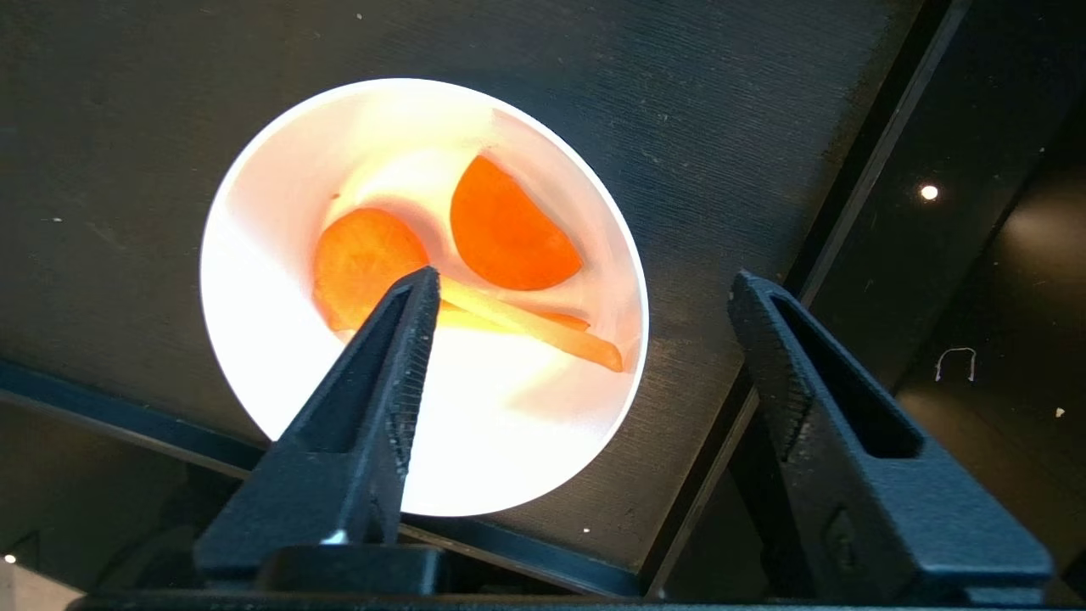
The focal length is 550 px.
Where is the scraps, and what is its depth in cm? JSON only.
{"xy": [509, 236], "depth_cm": 17.9}
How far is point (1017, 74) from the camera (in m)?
0.158
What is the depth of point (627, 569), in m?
0.220
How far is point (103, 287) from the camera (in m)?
0.211
